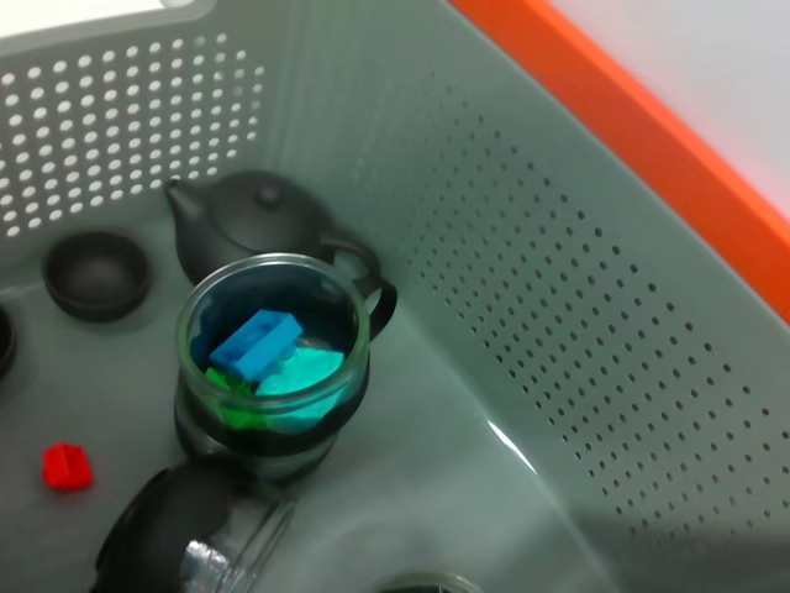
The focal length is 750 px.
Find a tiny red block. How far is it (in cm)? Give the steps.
Location: (67, 465)
Opposite edges: (67, 442), (67, 492)
Span in pixels = 492 − 442 = 50 px
Physical span ≈ 2.1 cm
Distance = focal length × physical span / span in pixels = 750 × 2.1 / 50 = 31.5 cm
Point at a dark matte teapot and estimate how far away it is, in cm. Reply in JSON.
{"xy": [248, 222], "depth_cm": 36.8}
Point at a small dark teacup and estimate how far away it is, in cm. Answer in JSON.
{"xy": [96, 273], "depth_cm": 37.3}
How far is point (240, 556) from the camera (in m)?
0.256
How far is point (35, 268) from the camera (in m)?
0.370
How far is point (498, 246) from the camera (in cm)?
35.1
